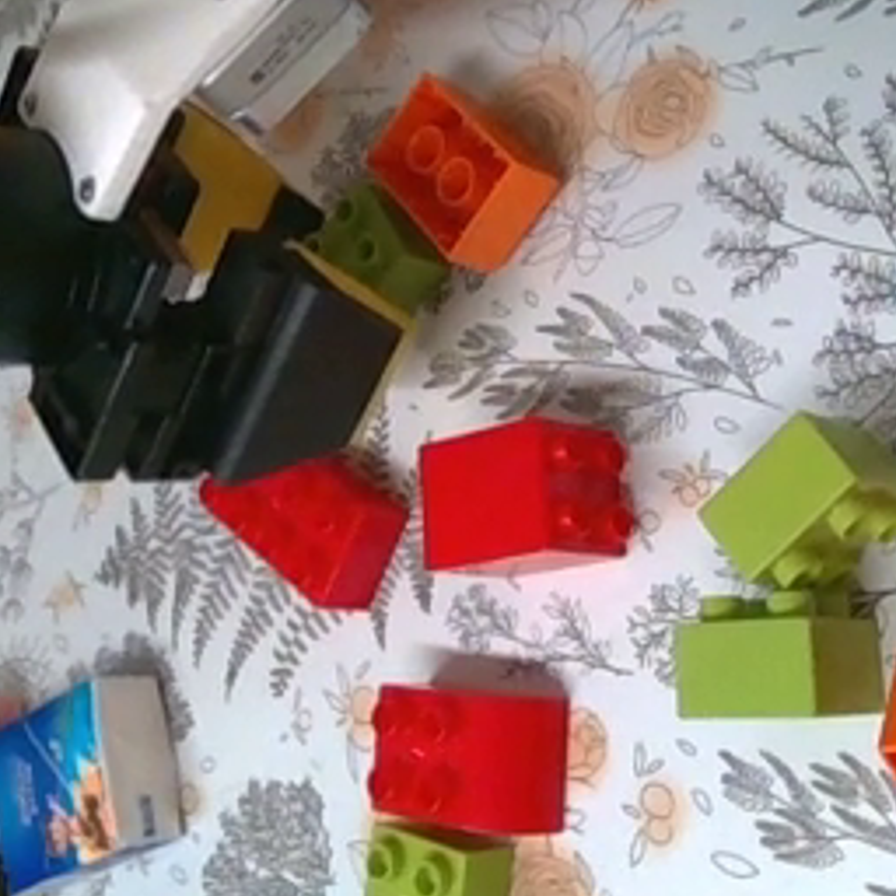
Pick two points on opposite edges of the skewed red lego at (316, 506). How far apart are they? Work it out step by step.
Actual size ≈ 3.6 cm
Endpoints: (269, 563), (352, 463)
Size in the image = √((352 - 269)² + (563 - 463)²) = 130 px
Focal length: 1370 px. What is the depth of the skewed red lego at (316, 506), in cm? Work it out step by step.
Distance = focal length × actual size / size in the image = 1370 × 3.6 / 130 = 37.9 cm
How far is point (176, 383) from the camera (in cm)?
31.2
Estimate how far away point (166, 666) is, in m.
0.438
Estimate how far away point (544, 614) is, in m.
0.346
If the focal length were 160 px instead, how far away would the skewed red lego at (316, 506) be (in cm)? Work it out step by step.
Distance = focal length × actual size / size in the image = 160 × 3.6 / 130 = 4.4 cm
